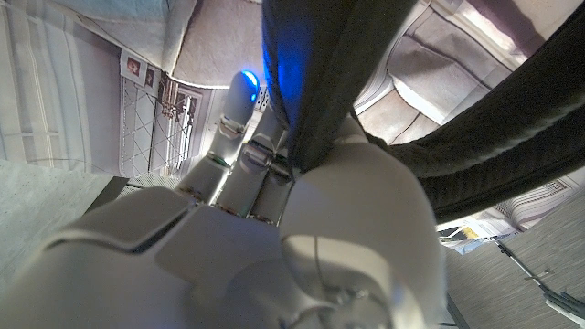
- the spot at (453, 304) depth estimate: 1731 mm.
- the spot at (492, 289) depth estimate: 1546 mm.
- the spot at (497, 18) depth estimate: 391 mm.
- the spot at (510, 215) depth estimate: 779 mm.
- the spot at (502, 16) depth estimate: 389 mm.
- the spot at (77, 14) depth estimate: 350 mm.
